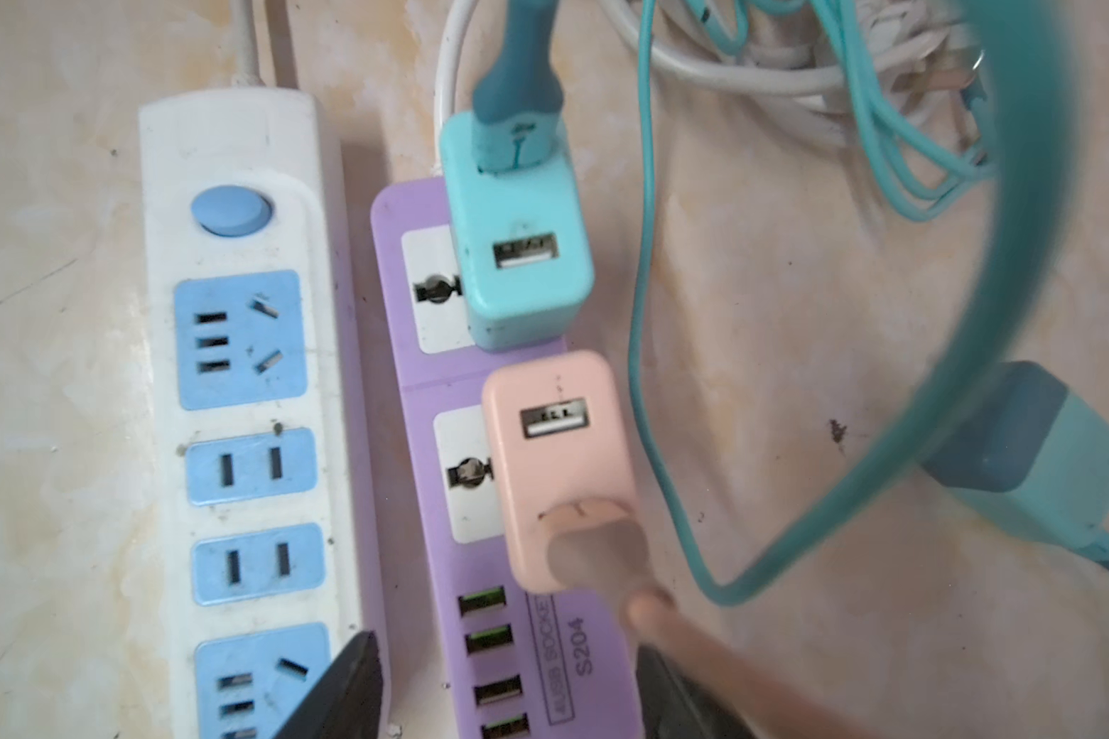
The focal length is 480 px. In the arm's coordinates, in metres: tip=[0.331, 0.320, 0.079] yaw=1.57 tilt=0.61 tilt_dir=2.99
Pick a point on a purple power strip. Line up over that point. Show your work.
Purple power strip: pixel (421, 379)
Where the gripper would land: (489, 599)
Gap right in the picture ≈ -0.020 m
Gap up in the picture ≈ 0.056 m
Picture right, in the arm's axes = (cos(yaw), sin(yaw)) = (cos(1.57), sin(1.57)) = (0.001, 1.000)
Picture up, in the arm's axes = (-sin(yaw), cos(yaw)) = (-1.000, 0.001)
Move = gap right · picture right + gap up · picture up = -0.020 · (0.001, 1.000) + 0.056 · (-1.000, 0.001) = (-0.056, -0.020) m
Goal = tip + move = (0.331, 0.320) + (-0.056, -0.020) = (0.275, 0.300) m
Length of the move = √((-0.056)² + (-0.020)²) = 0.059 m
Lined up before moving (within 0.02 m)? 0.059 ≥ 0.02, so no
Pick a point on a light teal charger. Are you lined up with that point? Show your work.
Light teal charger: pixel (521, 256)
Where the gripper would land: (489, 599)
Gap right in the picture ≈ 0.002 m
Gap up in the picture ≈ 0.072 m
Picture right, in the arm's axes = (cos(yaw), sin(yaw)) = (cos(1.57), sin(1.57)) = (0.001, 1.000)
Picture up, in the arm's axes = (-sin(yaw), cos(yaw)) = (-1.000, 0.001)
Move = gap right · picture right + gap up · picture up = 0.002 · (0.001, 1.000) + 0.072 · (-1.000, 0.001) = (-0.072, 0.002) m
Goal = tip + move = (0.331, 0.320) + (-0.072, 0.002) = (0.259, 0.322) m
Length of the move = √((-0.072)² + 0.002²) = 0.072 m
Lined up (within 0.02 m)? 0.072 ≥ 0.02, so no
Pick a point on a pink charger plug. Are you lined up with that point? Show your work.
Pink charger plug: pixel (551, 457)
Where the gripper would land: (489, 599)
Gap right in the picture ≈ 0.007 m
Gap up in the picture ≈ 0.036 m
Picture right, in the arm's axes = (cos(yaw), sin(yaw)) = (cos(1.57), sin(1.57)) = (0.001, 1.000)
Picture up, in the arm's axes = (-sin(yaw), cos(yaw)) = (-1.000, 0.001)
Move = gap right · picture right + gap up · picture up = 0.007 · (0.001, 1.000) + 0.036 · (-1.000, 0.001) = (-0.036, 0.007) m
Goal = tip + move = (0.331, 0.320) + (-0.036, 0.007) = (0.295, 0.327) m
Length of the move = √((-0.036)² + 0.007²) = 0.037 m
Lined up (within 0.02 m)? 0.037 ≥ 0.02, so no
